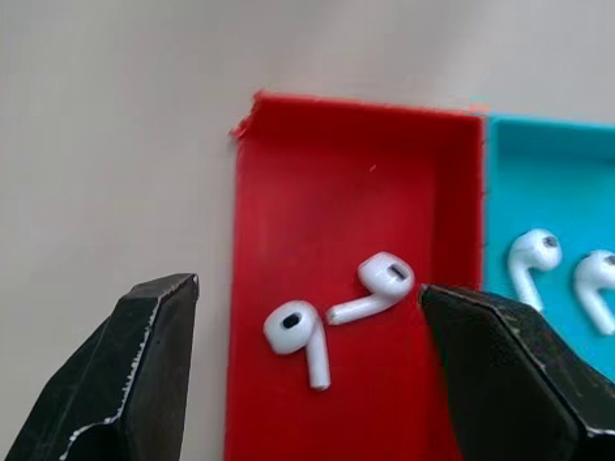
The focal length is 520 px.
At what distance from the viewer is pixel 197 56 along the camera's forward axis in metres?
0.18

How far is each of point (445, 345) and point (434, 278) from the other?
10.4 cm

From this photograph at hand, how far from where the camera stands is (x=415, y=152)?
7.76 inches

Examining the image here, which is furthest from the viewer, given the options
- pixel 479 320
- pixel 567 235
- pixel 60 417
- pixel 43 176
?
pixel 567 235

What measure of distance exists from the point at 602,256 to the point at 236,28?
160mm

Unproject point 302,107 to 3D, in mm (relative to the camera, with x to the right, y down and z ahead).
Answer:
(-2, -39, 166)

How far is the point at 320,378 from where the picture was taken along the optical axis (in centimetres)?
17.4

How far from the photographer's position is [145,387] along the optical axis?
0.209ft

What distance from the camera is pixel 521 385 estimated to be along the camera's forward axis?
6.9 centimetres

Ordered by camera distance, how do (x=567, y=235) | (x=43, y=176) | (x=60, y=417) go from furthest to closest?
(x=567, y=235), (x=43, y=176), (x=60, y=417)

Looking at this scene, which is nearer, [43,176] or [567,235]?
[43,176]

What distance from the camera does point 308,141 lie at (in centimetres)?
18.9

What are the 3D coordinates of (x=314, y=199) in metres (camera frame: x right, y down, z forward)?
(0.002, -0.011, 0.187)

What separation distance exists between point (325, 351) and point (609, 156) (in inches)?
5.39

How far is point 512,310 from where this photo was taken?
8.0 cm

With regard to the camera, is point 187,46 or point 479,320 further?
point 187,46

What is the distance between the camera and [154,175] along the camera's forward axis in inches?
6.74

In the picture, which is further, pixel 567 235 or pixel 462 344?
pixel 567 235

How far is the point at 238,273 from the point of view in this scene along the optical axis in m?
0.18

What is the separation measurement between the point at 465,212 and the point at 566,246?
0.171ft

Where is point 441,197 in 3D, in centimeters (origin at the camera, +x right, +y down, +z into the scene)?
(5.0, -1.2, 19.5)

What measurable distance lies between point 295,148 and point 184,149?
0.04 m

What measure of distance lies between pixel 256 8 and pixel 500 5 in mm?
98
